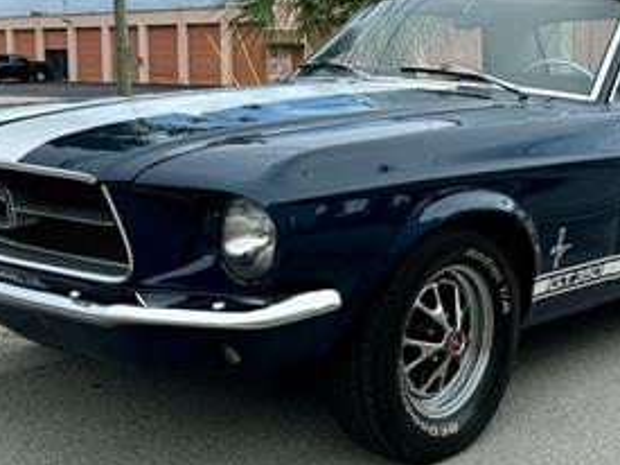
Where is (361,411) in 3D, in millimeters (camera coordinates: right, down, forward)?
(154, 519, 3051)

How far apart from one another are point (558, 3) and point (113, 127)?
217 cm

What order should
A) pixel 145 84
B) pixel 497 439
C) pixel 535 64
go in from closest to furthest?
pixel 497 439
pixel 535 64
pixel 145 84

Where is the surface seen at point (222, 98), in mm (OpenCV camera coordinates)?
(-317, -489, 3776)

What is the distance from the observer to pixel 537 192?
3.39 m

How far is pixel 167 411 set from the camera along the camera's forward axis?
147 inches

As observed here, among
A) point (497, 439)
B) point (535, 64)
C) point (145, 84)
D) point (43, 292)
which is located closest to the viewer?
point (43, 292)

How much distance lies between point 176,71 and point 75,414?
46.0 m

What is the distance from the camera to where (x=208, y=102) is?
3.63 metres

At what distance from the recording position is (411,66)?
4449mm

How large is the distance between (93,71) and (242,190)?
178 feet

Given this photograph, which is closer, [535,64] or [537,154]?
[537,154]

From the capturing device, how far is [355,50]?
475cm

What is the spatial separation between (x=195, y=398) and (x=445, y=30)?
1927 mm

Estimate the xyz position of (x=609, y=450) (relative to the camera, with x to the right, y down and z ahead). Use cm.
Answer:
(99, 71, 340)

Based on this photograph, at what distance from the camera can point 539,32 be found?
4.31m

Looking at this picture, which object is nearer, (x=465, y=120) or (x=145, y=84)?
(x=465, y=120)

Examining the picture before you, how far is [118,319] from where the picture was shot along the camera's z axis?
270 cm

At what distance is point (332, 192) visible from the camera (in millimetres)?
2764

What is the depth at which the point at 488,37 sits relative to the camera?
4357 millimetres

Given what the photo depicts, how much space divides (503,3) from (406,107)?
3.94 feet

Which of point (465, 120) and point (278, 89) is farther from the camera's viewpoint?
point (278, 89)

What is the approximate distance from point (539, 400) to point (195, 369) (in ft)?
5.21
